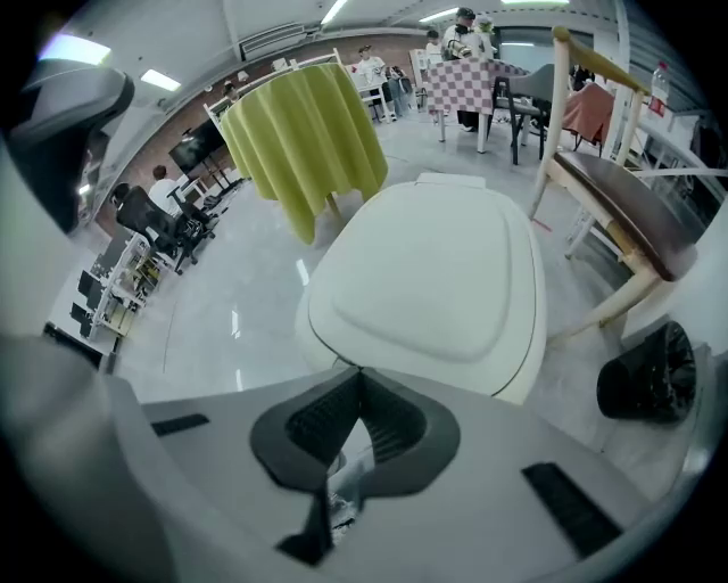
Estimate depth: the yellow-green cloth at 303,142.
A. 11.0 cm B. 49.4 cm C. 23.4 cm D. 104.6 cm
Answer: B. 49.4 cm
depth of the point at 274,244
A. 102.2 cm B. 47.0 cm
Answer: A. 102.2 cm
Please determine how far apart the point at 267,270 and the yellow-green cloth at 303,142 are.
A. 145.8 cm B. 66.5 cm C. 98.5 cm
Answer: B. 66.5 cm
